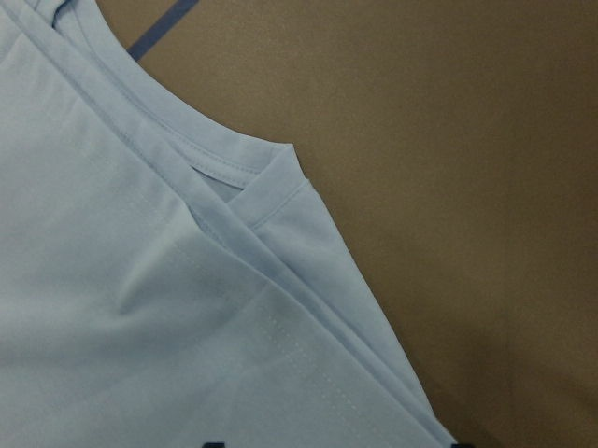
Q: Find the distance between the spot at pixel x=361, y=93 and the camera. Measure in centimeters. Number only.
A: 19.8
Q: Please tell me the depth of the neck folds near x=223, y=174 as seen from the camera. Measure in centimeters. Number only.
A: 20.4
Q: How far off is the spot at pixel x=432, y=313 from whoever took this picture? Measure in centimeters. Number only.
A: 17.3
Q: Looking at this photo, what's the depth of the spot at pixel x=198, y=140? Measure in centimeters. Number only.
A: 21.1
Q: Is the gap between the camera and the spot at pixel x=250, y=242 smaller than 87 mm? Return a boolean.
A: False
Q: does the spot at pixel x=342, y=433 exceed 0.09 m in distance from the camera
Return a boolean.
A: True
